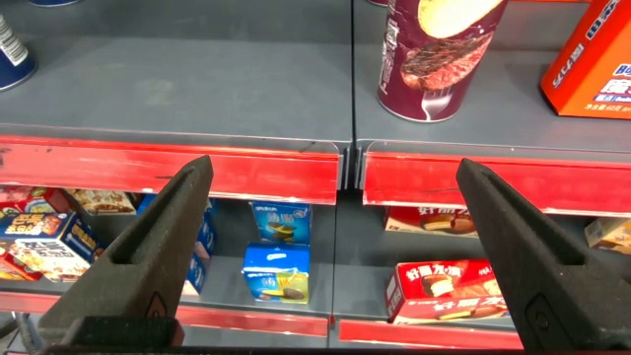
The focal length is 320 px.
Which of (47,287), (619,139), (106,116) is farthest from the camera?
(47,287)

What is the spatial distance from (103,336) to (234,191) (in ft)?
0.63

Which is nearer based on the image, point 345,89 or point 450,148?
point 450,148

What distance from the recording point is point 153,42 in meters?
0.33

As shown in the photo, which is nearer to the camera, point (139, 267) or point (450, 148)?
point (139, 267)

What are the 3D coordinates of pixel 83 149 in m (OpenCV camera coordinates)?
(-0.172, -0.020, 0.238)

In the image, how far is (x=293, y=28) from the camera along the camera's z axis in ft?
1.12

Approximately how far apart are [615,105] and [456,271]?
0.32 metres

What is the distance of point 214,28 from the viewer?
0.35 m

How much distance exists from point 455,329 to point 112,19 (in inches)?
25.59

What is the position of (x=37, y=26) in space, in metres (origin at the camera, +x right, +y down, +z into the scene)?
(-0.309, -0.168, 0.357)

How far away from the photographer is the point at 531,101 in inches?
9.89

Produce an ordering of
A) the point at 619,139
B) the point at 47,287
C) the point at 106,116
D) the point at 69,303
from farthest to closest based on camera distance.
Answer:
the point at 47,287, the point at 106,116, the point at 619,139, the point at 69,303

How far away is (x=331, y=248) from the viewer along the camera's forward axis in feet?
2.04

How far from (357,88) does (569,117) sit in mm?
160

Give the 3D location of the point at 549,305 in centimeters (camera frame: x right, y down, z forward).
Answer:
(5.5, 3.0, 7.5)

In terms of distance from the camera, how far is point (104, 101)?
0.882 feet

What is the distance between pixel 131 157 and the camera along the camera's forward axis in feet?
0.79

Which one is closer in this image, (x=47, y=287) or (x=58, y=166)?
(x=58, y=166)

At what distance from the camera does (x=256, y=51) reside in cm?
31.3

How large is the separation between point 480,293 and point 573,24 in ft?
1.16

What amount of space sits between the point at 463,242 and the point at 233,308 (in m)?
0.44

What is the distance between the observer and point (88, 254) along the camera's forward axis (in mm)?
526
